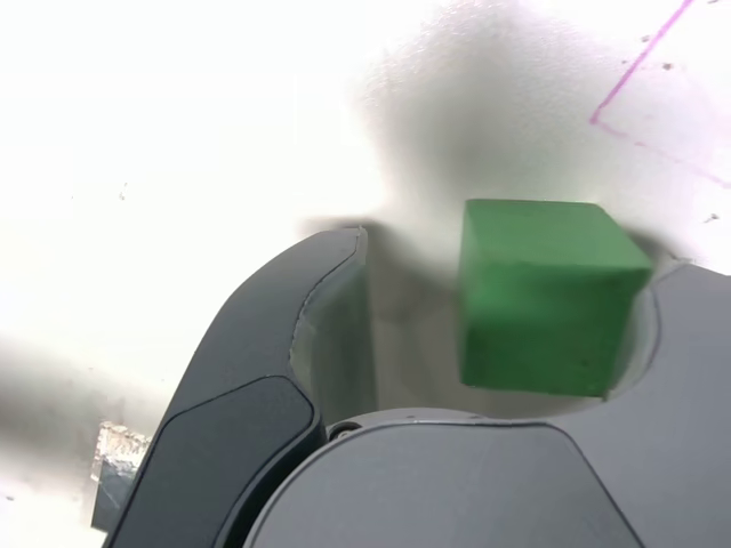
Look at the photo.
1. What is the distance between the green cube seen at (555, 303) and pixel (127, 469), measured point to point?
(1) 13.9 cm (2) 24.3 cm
(2)
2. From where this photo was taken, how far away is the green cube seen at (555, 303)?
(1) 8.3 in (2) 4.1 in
(2)
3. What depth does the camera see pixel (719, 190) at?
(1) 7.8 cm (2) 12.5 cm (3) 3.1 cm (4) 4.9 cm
(2)
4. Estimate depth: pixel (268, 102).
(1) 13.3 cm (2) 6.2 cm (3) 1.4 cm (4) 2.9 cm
(1)
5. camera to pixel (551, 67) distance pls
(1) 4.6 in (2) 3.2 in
(1)
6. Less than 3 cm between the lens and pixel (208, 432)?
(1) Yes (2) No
(2)
